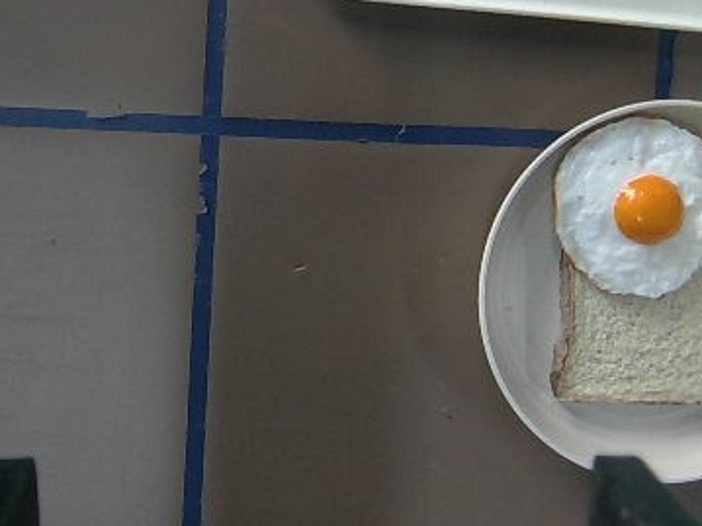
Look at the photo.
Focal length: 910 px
To avoid the plate @ x=689, y=440, the gripper should sidestep left.
the on-screen vertical direction for getting the bread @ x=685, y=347 to the fried egg is up
With the camera unmoved, the horizontal direction the fried egg must move in to be centred is left.
In camera directions, the plate @ x=689, y=440 must be moved to the bread @ x=685, y=347 by 0.007 m to the left, 0.052 m up and 0.010 m back.
